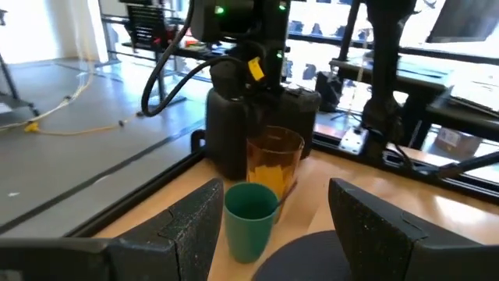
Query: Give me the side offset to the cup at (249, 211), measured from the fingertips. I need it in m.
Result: left: 0.014
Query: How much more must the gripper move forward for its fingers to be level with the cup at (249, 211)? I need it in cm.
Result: 23.9
